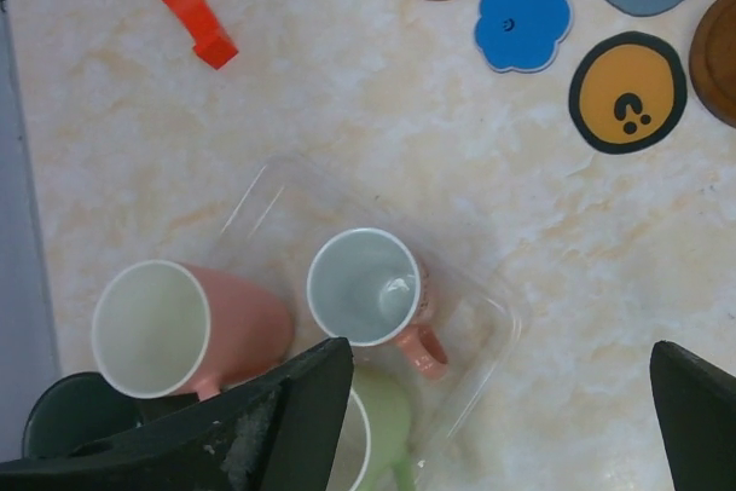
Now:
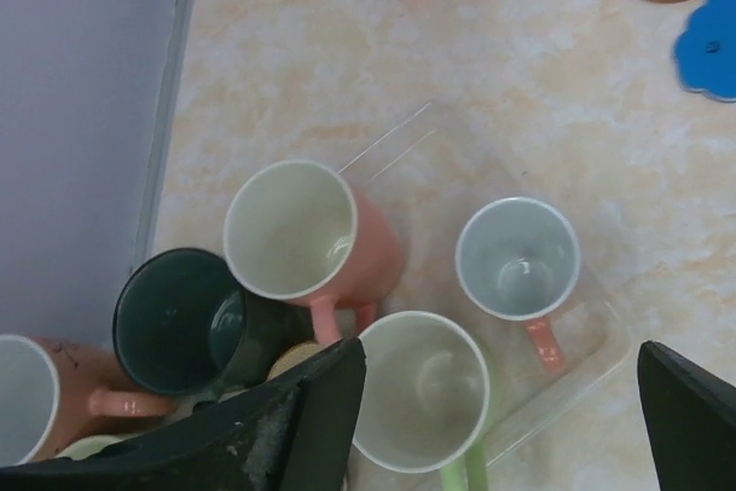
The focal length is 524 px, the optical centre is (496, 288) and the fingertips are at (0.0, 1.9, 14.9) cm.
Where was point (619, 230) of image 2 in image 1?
[476, 222]
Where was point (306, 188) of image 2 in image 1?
[157, 285]
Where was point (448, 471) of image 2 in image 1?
out of view
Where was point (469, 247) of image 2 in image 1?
[320, 290]
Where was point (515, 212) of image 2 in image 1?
[353, 243]
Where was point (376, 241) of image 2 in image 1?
[244, 310]
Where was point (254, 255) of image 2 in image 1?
[129, 363]
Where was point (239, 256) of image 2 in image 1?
[115, 369]
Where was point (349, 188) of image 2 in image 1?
[193, 273]
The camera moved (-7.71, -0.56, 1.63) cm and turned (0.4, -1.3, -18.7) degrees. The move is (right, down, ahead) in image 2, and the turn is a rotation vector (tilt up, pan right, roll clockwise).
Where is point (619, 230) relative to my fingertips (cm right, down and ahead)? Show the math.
In image 1: (476, 222)
Lens distortion: small
With the camera's turn undone = (476, 222) rotated by (-0.4, 1.3, 18.7) degrees = (509, 225)
Parallax in x = 509 - 619 = -110 px
Pixels from centre = 509 - 496 = 13 px
Depth = (focal length * move right - pixels from centre * move ahead) / parallax = (524 * (-7.71) - 13 * 1.63) / (-110) = (-4040.04 - 21.19) / (-110) = -4061.23 / (-110) = 36.9 cm
Right of the camera = (x - centre x) * depth / focal length = (619 - 496) * 36.9 / 524 = 8.7 cm
Down from the camera = (y - centre y) * depth / focal length = (230 - 288) * 36.9 / 524 = -4.1 cm
Offset = (right, down, depth) - fingertips = (8.7, -4.1, 36.9) - (0.0, 1.9, 14.9) = (8.7, -6.0, 22.0) cm
Between the fingers? no
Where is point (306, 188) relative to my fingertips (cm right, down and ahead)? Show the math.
In image 1: (157, 285)
Lens distortion: small
With the camera's turn undone = (157, 285) rotated by (-0.4, 1.3, 18.7) degrees = (192, 184)
Parallax in x = 192 - 306 = -114 px
Pixels from centre = 192 - 496 = -304 px
Depth = (focal length * move right - pixels from centre * move ahead) / parallax = (524 * (-7.71) - (-304) * 1.63) / (-114) = (-4040.04 - (-495.52)) / (-114) = -3544.52 / (-114) = 31.1 cm
Right of the camera = (x - centre x) * depth / focal length = (306 - 496) * 31.1 / 524 = -11.3 cm
Down from the camera = (y - centre y) * depth / focal length = (188 - 288) * 31.1 / 524 = -5.9 cm
Offset = (right, down, depth) - fingertips = (-11.3, -5.9, 31.1) - (0.0, 1.9, 14.9) = (-11.3, -7.8, 16.2) cm
Between the fingers? no
